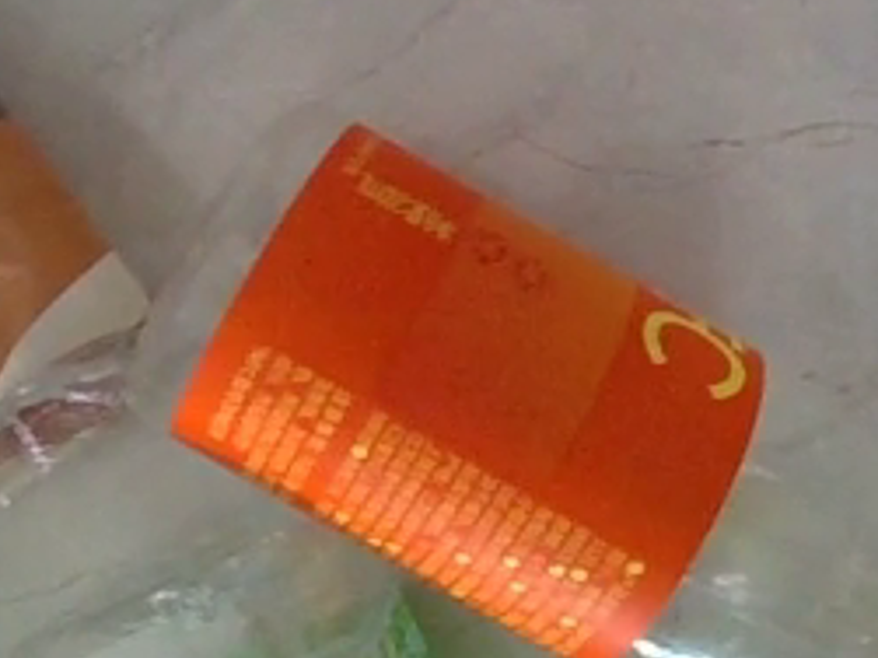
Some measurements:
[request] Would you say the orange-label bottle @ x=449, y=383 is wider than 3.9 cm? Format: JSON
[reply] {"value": true}
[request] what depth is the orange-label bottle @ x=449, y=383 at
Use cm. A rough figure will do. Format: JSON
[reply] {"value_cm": 19}
